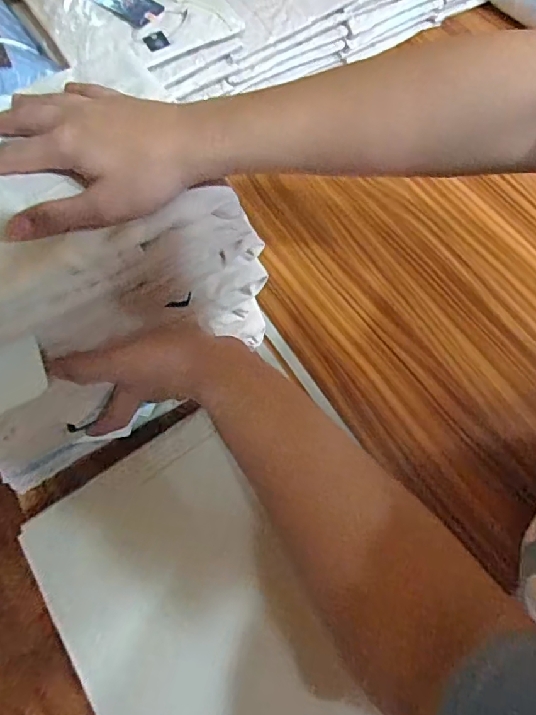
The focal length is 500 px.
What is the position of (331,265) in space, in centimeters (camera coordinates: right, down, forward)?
(8.5, -11.9, 61.8)

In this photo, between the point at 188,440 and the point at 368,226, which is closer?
the point at 188,440

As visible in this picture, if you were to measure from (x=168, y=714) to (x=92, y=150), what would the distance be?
0.394 metres

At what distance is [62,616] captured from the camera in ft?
1.499

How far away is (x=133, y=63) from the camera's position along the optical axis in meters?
0.418

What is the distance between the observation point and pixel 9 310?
1.124 ft

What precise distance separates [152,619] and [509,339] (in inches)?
17.74

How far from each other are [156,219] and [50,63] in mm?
358

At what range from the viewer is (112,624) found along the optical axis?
0.447m

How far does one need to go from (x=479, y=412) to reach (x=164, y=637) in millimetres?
356

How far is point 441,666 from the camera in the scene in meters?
0.273

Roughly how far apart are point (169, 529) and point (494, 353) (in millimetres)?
387

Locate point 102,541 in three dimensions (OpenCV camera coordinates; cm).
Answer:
(-12.9, 14.3, 47.3)

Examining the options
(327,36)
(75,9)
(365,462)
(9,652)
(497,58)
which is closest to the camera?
(497,58)

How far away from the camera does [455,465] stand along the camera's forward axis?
529mm

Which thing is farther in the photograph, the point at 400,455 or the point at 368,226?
the point at 368,226

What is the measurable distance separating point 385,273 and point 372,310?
0.055m

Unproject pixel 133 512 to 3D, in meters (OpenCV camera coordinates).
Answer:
(-0.107, 0.123, 0.478)

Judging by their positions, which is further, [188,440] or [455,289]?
[455,289]

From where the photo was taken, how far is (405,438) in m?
0.543

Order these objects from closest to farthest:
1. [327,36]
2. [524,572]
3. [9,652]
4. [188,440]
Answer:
1. [524,572]
2. [188,440]
3. [327,36]
4. [9,652]

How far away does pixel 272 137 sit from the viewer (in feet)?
1.027

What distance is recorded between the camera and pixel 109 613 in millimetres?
452
